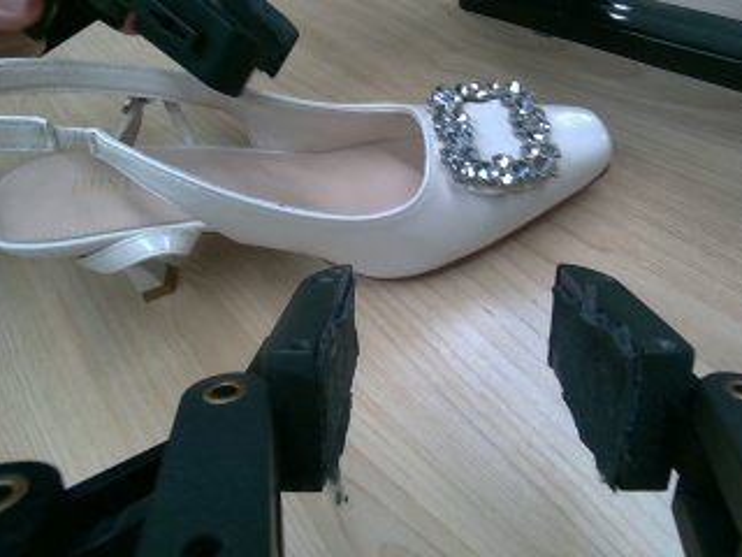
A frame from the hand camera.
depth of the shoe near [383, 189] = 208 millimeters.
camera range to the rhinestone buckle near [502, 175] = 172 millimeters.
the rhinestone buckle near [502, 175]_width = 40 millimeters.
